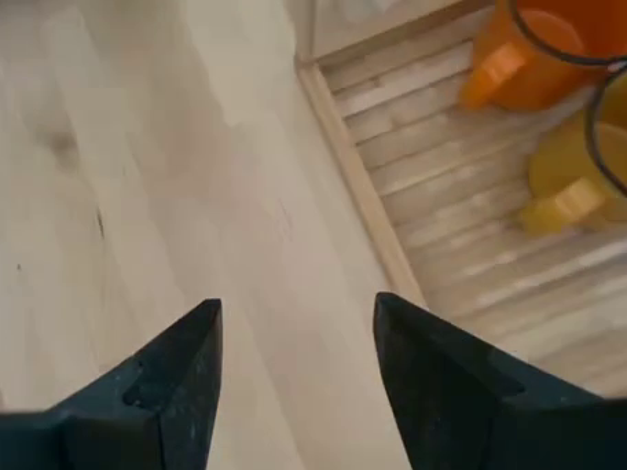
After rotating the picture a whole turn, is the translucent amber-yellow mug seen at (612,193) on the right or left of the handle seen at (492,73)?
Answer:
right
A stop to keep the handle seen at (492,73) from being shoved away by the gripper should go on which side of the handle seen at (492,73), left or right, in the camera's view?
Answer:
right
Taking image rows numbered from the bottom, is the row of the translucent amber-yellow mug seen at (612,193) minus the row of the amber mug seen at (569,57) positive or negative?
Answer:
negative
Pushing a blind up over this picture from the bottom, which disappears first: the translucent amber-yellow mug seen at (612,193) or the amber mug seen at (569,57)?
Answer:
the translucent amber-yellow mug
